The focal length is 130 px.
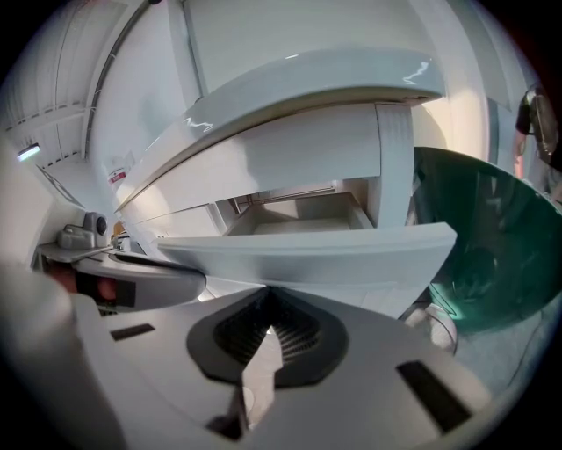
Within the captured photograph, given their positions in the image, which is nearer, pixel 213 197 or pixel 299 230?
pixel 213 197

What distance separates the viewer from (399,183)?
12.3 centimetres

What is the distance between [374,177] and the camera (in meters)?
0.149

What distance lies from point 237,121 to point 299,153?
0.078 meters

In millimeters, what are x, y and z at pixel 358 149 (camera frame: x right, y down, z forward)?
(90, -83, 123)

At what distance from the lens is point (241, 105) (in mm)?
103

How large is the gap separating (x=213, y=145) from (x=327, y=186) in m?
0.477

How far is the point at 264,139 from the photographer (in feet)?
0.468

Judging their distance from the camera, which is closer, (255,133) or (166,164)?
(255,133)

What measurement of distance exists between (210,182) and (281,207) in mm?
158

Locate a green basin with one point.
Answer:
(492, 236)

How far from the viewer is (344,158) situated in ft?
0.438

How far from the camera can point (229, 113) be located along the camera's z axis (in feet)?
0.361

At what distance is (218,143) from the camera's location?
15.7 cm

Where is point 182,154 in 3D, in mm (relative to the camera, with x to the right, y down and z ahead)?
(-140, -103, 156)

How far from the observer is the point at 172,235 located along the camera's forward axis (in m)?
0.324

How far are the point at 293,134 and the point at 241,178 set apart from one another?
93 millimetres

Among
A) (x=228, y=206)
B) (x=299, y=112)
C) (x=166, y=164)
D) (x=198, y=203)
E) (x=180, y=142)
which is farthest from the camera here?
(x=228, y=206)
